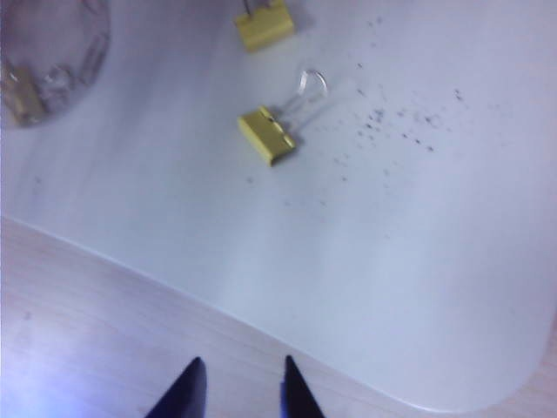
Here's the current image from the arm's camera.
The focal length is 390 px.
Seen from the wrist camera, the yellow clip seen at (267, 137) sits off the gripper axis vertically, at 0.5 inches up.
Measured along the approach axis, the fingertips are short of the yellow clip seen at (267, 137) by 4.6 inches.
